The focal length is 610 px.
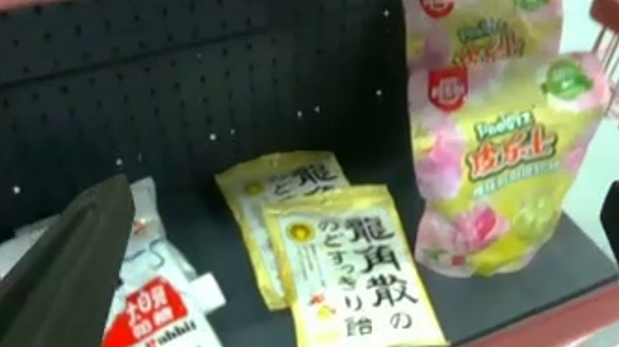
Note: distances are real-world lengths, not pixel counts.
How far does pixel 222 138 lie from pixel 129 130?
0.313ft

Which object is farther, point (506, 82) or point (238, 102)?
point (238, 102)

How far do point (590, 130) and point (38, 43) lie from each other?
0.467 meters

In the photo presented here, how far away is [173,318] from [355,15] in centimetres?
34.1

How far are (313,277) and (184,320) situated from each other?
11.7cm

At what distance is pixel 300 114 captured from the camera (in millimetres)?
666

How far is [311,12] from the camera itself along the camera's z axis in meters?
0.601

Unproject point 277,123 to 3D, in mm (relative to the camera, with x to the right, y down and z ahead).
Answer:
(-33, -52, 664)

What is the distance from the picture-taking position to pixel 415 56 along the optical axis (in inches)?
24.19

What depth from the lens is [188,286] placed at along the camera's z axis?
0.525 m

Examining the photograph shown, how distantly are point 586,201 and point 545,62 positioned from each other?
1063 millimetres

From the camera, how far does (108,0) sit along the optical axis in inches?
20.52

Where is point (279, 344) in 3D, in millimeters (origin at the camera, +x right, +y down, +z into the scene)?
(-25, 149, 519)

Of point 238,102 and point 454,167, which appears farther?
point 238,102

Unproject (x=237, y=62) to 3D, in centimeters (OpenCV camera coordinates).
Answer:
(-6.9, -10.5, 60.1)

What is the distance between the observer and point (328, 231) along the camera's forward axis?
1.910 ft

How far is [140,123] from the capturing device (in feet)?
1.967

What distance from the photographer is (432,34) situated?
60.8 centimetres

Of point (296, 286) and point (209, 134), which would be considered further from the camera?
point (209, 134)

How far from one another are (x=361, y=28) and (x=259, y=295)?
28.7 cm

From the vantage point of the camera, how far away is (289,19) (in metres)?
0.596
